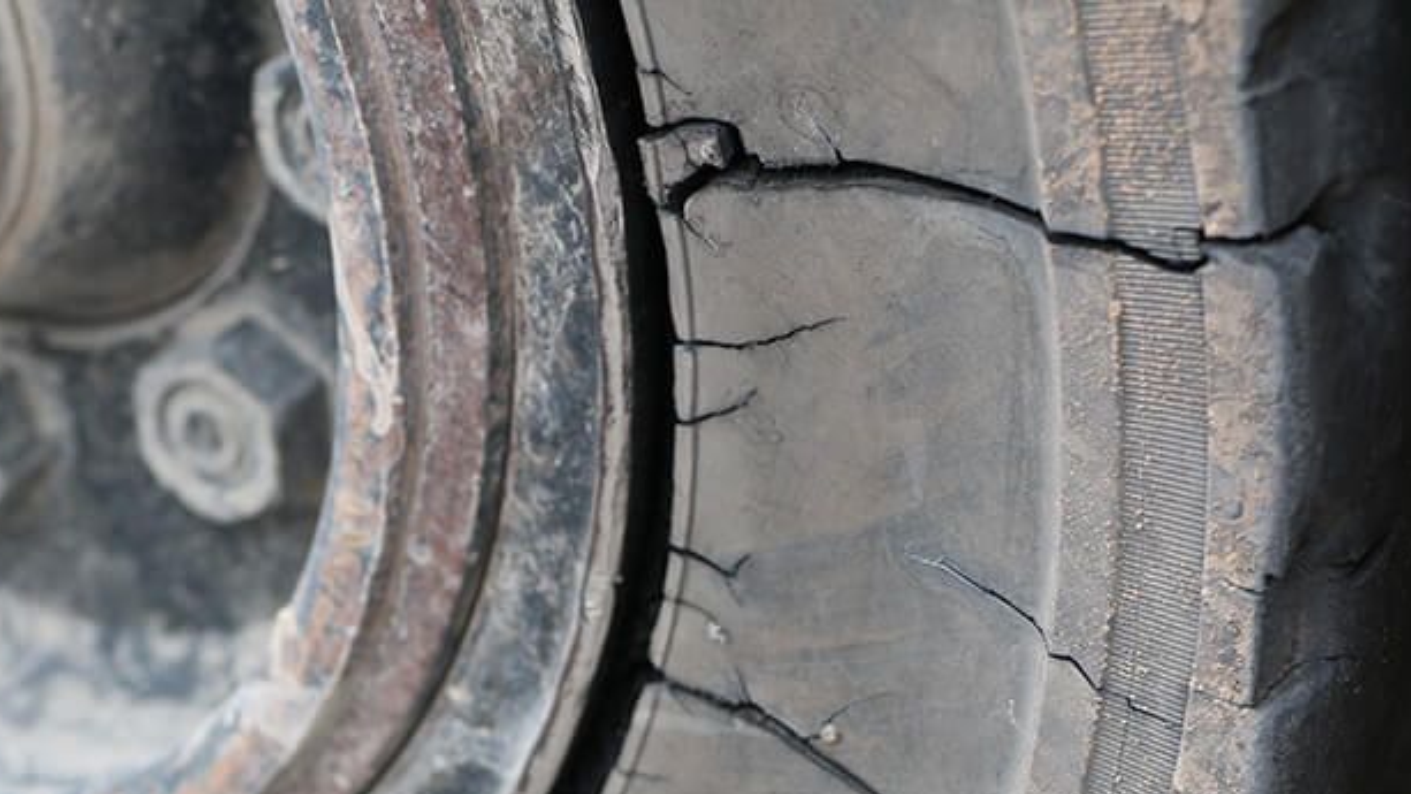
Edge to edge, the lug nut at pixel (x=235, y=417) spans 30 mm.
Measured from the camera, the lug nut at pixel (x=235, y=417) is 643 mm away.
